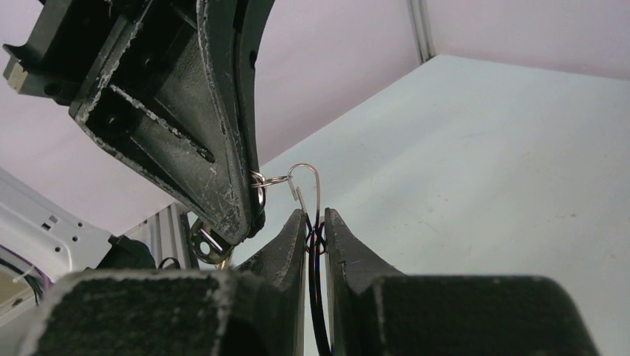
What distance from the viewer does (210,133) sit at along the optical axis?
128 mm

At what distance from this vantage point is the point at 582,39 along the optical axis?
510 mm

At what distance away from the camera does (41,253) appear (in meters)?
0.334

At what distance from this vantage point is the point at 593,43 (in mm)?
501

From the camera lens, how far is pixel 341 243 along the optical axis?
0.324 feet

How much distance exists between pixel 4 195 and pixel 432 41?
85.0cm

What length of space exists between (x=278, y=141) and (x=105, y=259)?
0.463m

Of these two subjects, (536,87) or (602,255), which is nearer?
(602,255)

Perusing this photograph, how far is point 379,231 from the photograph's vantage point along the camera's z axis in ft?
1.459

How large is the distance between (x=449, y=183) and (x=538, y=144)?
137 millimetres

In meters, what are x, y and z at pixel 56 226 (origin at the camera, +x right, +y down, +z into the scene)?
(-0.284, 0.052, 0.344)

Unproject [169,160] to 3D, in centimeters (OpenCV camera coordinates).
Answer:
(-6.2, -0.8, 13.3)

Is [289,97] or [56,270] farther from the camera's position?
[289,97]

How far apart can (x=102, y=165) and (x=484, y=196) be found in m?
0.688

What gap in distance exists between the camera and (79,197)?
64.3cm

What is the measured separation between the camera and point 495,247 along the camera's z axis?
1.189 feet

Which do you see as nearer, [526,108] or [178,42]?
[178,42]
